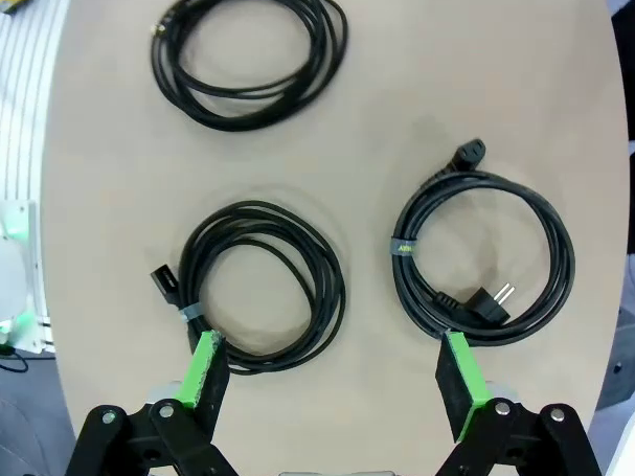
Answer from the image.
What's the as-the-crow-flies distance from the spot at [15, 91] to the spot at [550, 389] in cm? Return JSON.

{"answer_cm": 84.6}

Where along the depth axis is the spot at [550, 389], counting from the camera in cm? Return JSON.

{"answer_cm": 31.2}

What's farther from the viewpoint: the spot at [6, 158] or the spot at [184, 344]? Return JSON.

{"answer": "spot at [6, 158]"}

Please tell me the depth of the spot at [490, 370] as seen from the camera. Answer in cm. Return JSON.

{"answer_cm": 31.2}

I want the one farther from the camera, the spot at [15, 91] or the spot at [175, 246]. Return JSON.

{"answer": "spot at [15, 91]"}

